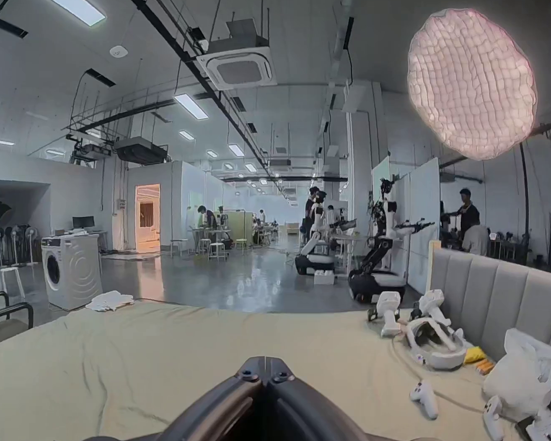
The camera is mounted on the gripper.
Going by depth from the camera, is point (203, 167) the nearer one relative to point (304, 50)? Return JSON.
=> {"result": false}
Work out how far point (372, 112) is from the camera's viewpoint. [m] Return JSON.
=> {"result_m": 5.99}
Is point (433, 226) less than 5.2 m from the camera? Return JSON.
=> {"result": true}
Has point (411, 124) got more than 4 m of space between it and the camera? Return JSON.
=> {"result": true}
